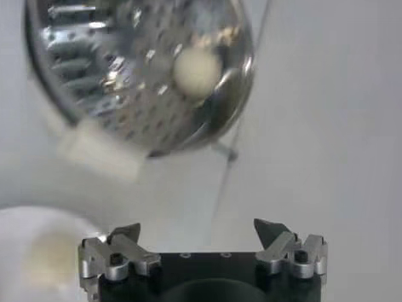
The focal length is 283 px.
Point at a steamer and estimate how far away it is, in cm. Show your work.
Location: (99, 94)
Opposite edges: (37, 78), (253, 78)
Size in the image = 253 - 37 = 216 px
True size: about 28.3 cm
Distance = focal length * true size / size in the image = 283 * 28.3 / 216 = 37.1 cm
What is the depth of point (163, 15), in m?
0.416
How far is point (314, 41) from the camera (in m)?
0.597
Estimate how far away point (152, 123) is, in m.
0.401
